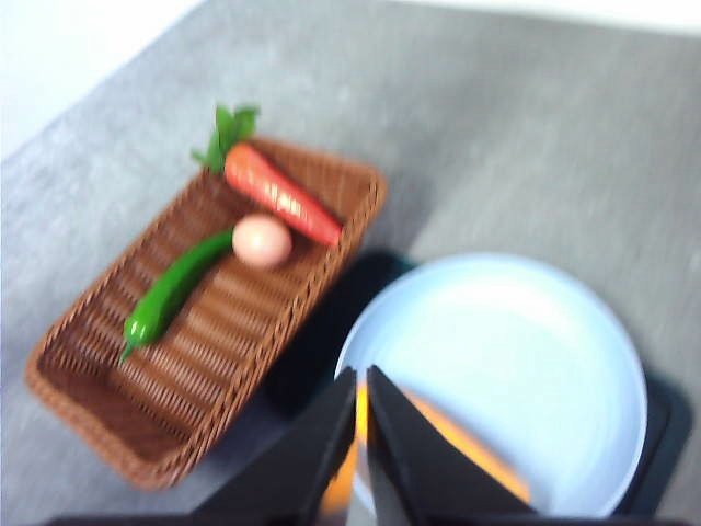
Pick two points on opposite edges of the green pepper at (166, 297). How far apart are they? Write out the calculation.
Real span: about 13.7 cm
Opposite edges: (120, 355), (219, 232)
Apparent span = sqrt((219 - 120)^2 + (355 - 232)^2) = 158 px
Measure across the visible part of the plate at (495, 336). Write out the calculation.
Real span: about 19.4 cm
Opposite edges: (395, 281), (640, 453)
Apparent span = sqrt((640 - 395)^2 + (453 - 281)^2) = 299 px
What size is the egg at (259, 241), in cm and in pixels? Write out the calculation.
Real span: about 5.2 cm
Opposite edges: (232, 241), (291, 241)
Apparent span = 291 - 232 = 59 px
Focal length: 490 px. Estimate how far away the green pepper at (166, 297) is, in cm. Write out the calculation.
Depth = focal length * real span / apparent span = 490 * 13.7 / 158 = 42.5 cm
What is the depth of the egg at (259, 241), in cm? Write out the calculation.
Depth = focal length * real span / apparent span = 490 * 5.2 / 59 = 43.2 cm
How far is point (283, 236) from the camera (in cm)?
43.7
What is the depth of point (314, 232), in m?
0.448
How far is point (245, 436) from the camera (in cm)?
38.1
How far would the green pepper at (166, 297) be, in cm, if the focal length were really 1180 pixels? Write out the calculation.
Depth = focal length * real span / apparent span = 1180 * 13.7 / 158 = 102.3 cm
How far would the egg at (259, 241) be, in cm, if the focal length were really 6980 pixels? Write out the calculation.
Depth = focal length * real span / apparent span = 6980 * 5.2 / 59 = 615.2 cm
